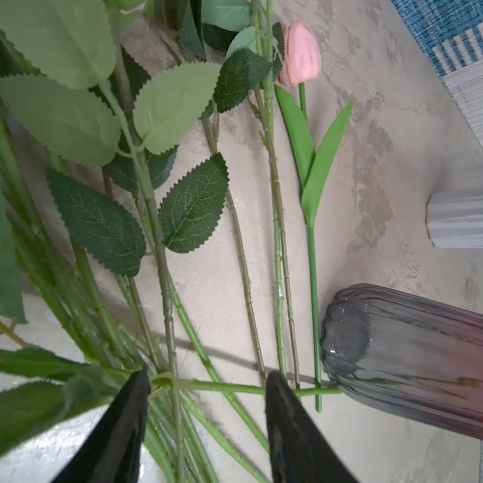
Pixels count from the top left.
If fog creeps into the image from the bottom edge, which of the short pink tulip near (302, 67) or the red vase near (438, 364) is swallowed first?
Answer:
the red vase
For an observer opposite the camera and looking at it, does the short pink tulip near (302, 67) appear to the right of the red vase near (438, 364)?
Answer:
yes
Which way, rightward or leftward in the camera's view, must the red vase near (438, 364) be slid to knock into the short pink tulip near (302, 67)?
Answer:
leftward
